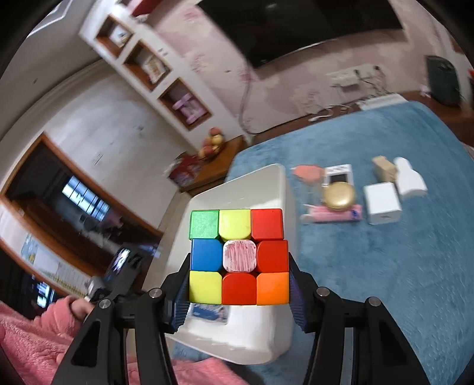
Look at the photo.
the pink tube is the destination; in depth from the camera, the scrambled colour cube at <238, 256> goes farther
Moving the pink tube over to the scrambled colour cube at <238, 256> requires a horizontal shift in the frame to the left.
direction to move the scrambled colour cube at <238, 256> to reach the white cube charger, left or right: right
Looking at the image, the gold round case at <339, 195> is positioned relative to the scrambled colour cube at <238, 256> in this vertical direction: up.
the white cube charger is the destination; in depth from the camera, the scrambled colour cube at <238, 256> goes farther
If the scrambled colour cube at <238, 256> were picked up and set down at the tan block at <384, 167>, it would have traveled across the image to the right.
